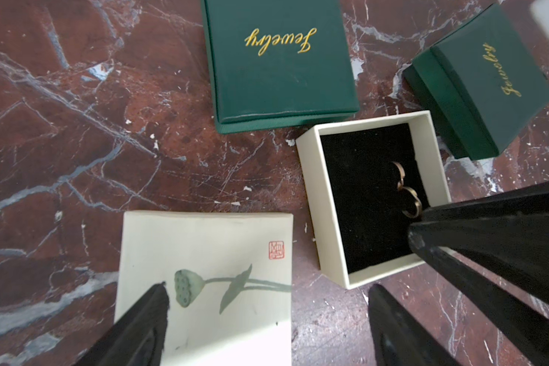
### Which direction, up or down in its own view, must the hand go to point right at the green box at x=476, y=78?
The gripper should go up.

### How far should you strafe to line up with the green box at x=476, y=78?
Close to 14.5 cm to the right.

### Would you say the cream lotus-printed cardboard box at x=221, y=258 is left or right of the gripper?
It's left for the cream lotus-printed cardboard box at x=221, y=258.

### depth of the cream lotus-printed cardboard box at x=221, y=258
The cream lotus-printed cardboard box at x=221, y=258 sits about 12.9 cm away.

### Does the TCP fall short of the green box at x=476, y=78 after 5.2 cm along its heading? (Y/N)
Y

